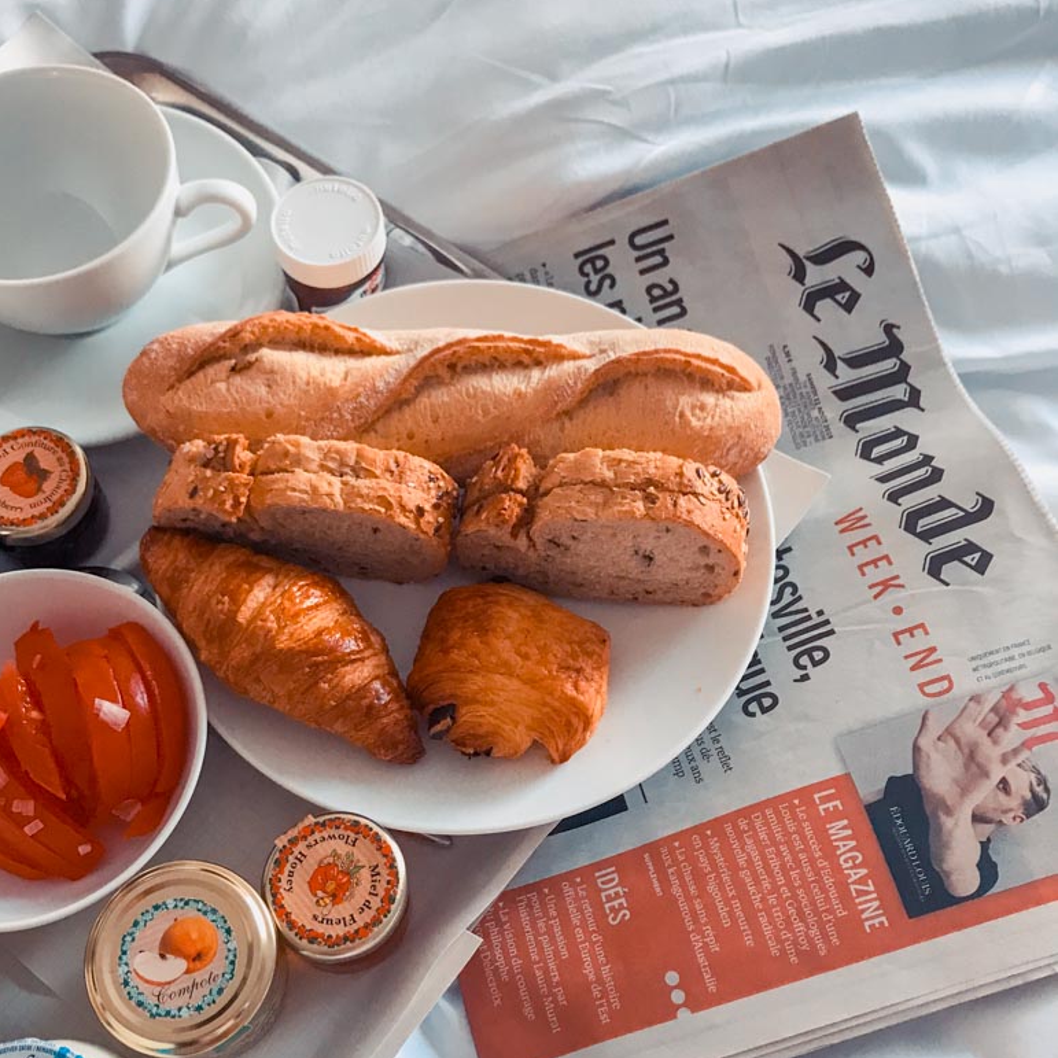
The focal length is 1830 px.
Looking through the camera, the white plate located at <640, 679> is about 68.2 centimeters away.
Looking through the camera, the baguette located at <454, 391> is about 68.1 centimeters away.
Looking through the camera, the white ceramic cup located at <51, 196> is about 75.5 centimeters away.
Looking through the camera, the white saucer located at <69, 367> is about 73.5 centimeters away.
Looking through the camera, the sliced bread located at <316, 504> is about 65.0 centimeters away.
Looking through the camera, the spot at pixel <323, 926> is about 62.7 centimeters away.
